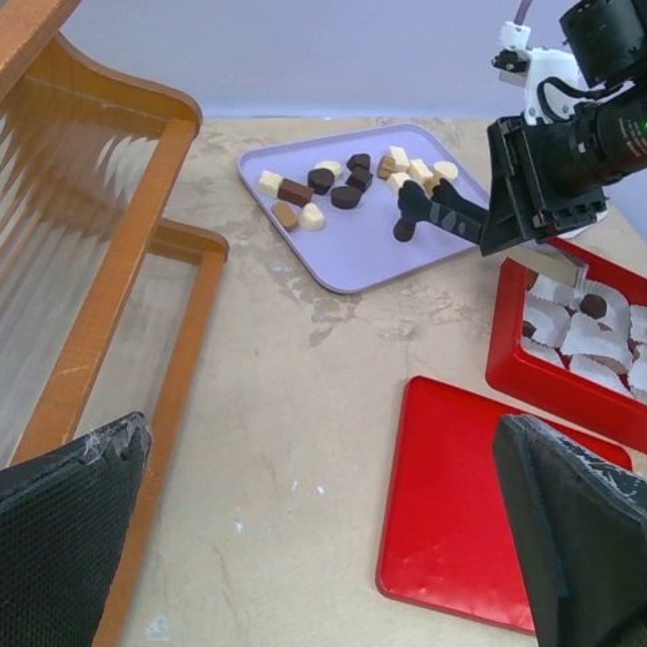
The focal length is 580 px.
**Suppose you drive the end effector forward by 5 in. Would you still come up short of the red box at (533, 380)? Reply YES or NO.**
YES

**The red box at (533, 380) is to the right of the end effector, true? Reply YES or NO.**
YES

